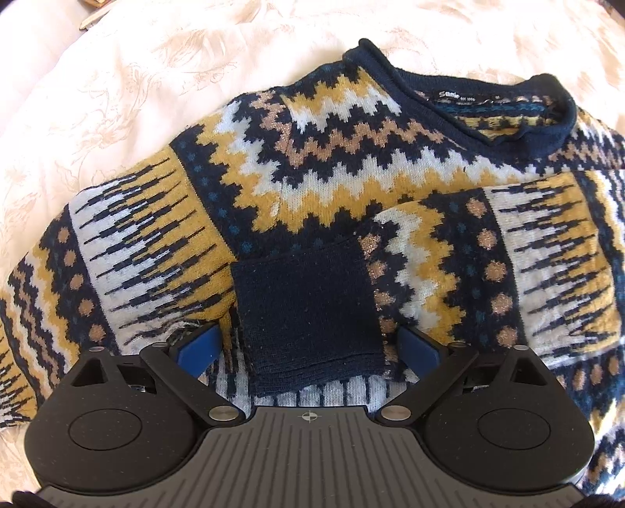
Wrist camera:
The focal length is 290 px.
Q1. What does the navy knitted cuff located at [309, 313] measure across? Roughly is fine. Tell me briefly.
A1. roughly 65 mm

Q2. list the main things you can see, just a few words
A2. patterned sweater, pale bedcover, black gripper

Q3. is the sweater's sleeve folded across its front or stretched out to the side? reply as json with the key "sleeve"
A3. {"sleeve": "folded across the front"}

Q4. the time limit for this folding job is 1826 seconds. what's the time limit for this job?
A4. the time limit is 1826 seconds.

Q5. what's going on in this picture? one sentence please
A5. a gripper with two black fingers is positioned over a patterned knit sweater lying on a pale, shiny bedcover.

